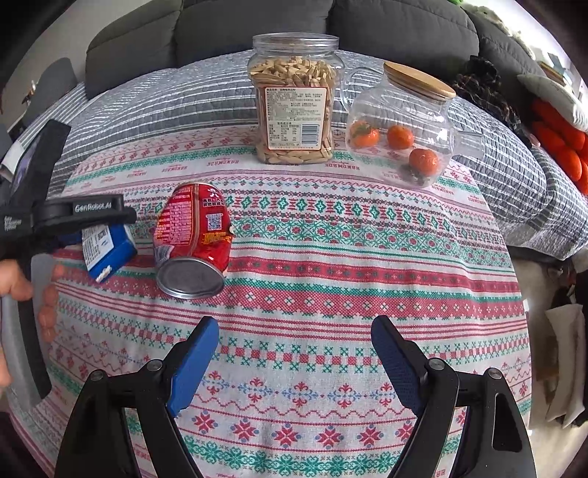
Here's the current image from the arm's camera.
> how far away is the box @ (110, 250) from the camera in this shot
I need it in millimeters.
156
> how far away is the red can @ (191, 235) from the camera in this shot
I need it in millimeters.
157
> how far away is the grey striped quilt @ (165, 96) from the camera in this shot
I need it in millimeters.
295
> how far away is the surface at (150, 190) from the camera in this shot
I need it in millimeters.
232
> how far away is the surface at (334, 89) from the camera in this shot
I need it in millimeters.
169
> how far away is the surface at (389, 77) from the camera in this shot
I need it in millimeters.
161
